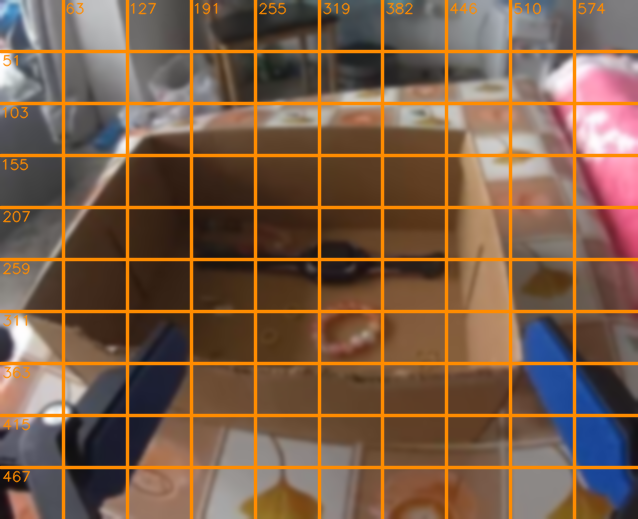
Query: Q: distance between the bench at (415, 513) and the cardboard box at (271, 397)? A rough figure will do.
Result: 12 centimetres
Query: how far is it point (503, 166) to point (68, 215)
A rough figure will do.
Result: 135 centimetres
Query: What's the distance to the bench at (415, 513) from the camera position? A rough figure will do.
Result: 22 centimetres
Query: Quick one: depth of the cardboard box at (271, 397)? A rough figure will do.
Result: 22 centimetres
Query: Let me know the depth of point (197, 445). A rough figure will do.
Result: 27 centimetres
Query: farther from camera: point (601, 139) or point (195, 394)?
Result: point (601, 139)
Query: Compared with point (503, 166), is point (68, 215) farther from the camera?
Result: yep
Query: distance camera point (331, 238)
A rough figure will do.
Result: 40 centimetres
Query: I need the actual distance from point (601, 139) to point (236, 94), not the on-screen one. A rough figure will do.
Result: 107 centimetres
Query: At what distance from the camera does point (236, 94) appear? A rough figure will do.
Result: 123 centimetres
